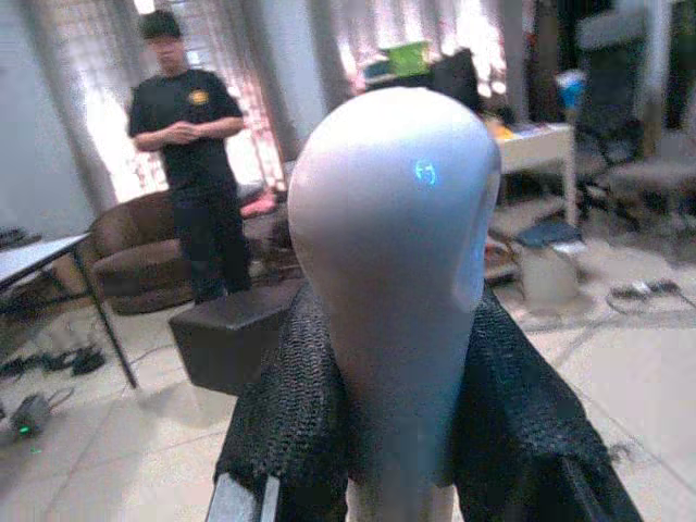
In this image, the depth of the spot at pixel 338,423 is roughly 2.4 in.
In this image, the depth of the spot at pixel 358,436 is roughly 2.7 in.
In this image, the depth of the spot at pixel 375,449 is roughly 2.7 in.
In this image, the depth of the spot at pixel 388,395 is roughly 2.4 in.
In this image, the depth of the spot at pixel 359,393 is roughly 2.5 in.
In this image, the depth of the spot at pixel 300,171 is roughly 2.5 in.
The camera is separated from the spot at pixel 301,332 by 2.6 in.
